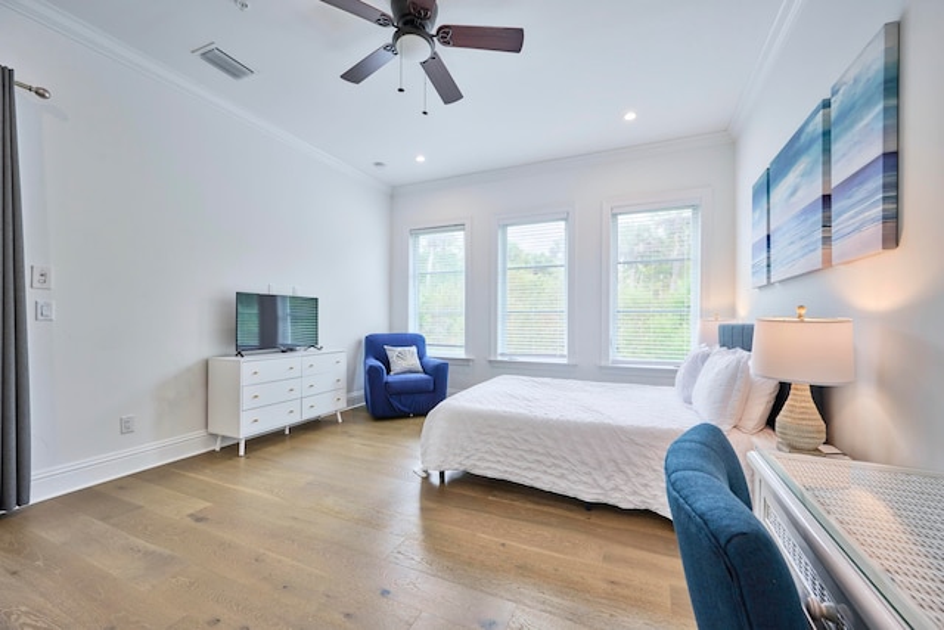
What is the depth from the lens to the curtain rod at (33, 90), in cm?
232.3
